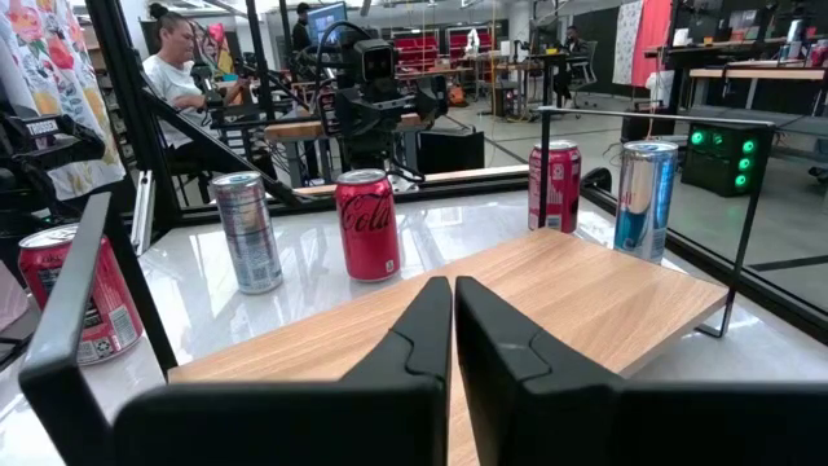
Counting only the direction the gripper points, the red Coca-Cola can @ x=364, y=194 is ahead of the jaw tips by 34.5 centimeters.
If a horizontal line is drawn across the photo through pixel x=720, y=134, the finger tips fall below it.
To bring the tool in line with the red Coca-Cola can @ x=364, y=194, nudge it left.
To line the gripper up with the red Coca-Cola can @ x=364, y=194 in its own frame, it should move 6.0 centimeters left and 6.4 centimeters down.
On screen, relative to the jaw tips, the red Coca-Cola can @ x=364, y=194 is higher.
